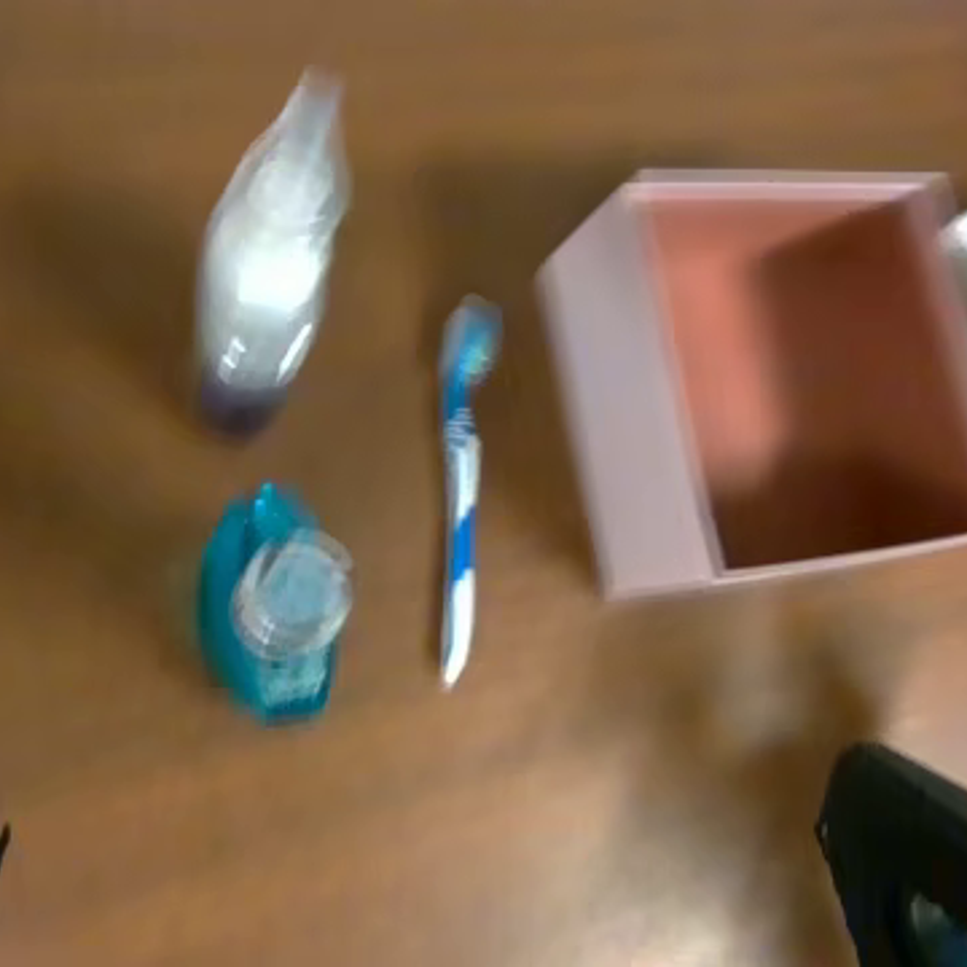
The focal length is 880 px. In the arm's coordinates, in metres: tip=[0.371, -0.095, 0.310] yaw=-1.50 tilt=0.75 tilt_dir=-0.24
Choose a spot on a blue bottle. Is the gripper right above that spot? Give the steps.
Blue bottle: at (264, 605)
Going straight down, the gripper lands at: (214, 727)
Offset right in the picture ≈ 0.001 m
Offset up in the picture ≈ 0.037 m
Picture right, in the arm's axes = (cos(yaw), sin(yaw)) = (cos(-1.50), sin(-1.50)) = (0.071, -0.997)
Picture up, in the arm's axes = (-sin(yaw), cos(yaw)) = (0.997, 0.071)
Move = offset right * picture right + offset up * picture up = 0.001 * (0.071, -0.997) + 0.037 * (0.997, 0.071) = (0.037, 0.002) m
Target = tip + move = (0.371, -0.095) + (0.037, 0.002) = (0.408, -0.093) m
Distance to move = sqrt(0.037^2 + 0.002^2) = 0.037 m
Lined up (within 0.02 m)? 0.037 >= 0.02, so no
